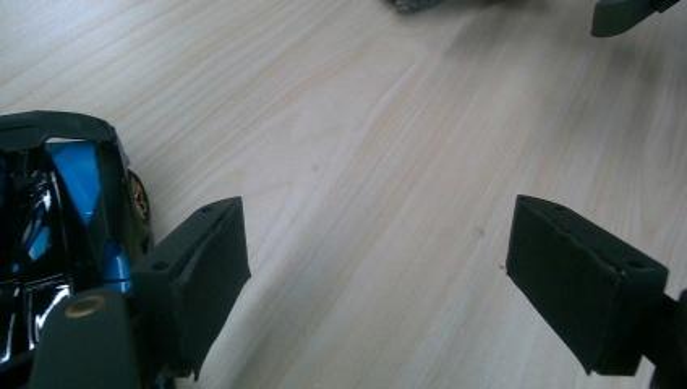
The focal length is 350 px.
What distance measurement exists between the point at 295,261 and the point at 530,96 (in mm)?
178

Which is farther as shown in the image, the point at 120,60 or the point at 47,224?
the point at 120,60

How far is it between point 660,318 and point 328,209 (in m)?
0.12

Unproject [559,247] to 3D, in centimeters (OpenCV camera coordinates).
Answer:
(4.5, 1.1, 7.4)

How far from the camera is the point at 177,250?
6.8 centimetres

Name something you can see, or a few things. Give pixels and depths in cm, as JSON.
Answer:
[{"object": "blue toy car", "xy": [65, 219], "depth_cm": 11.5}]

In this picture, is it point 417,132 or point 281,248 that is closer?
point 281,248

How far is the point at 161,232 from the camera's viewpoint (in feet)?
0.48

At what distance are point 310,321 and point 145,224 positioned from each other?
76 millimetres

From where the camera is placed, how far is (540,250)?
80mm

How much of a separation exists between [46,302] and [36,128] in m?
0.06

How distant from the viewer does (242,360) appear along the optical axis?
0.13 metres

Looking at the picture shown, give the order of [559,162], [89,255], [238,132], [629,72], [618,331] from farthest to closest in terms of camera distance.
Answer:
[629,72], [559,162], [238,132], [89,255], [618,331]

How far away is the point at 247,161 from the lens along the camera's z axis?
0.17 metres

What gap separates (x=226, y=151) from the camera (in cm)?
16.7

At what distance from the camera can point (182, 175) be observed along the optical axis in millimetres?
158

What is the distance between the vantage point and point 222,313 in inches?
3.15

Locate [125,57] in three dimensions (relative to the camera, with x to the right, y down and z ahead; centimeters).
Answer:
(-11.2, -7.0, 17.8)
